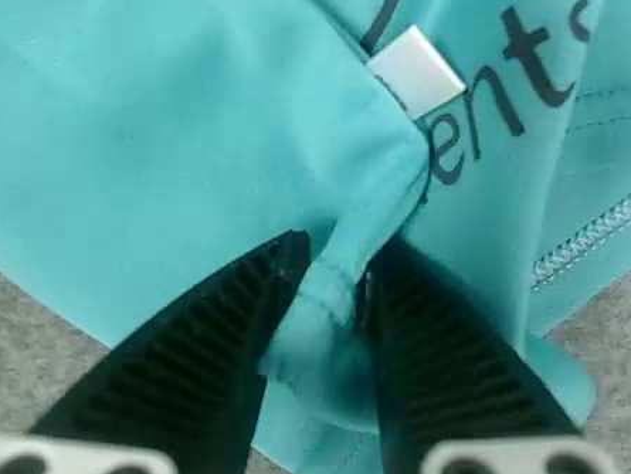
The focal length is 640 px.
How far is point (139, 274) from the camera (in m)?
0.13
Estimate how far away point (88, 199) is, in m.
0.13
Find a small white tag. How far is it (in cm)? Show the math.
Position in the image: (416, 68)
Opposite edges: (391, 44), (440, 104)
Size in the image = sqrt((440 - 391)^2 + (104 - 44)^2) = 77 px
Physical size ≈ 1.5 cm
Depth = focal length * physical size / size in the image = 640 * 1.5 / 77 = 12.5 cm
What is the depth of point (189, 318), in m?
0.10
